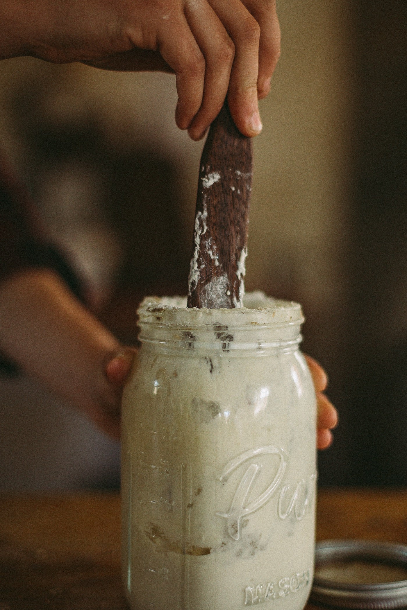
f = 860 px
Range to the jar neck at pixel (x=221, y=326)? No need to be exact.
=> 430 millimeters
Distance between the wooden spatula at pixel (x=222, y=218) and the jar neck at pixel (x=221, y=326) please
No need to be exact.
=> 58 millimeters
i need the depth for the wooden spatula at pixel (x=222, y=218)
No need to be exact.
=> 445 millimeters
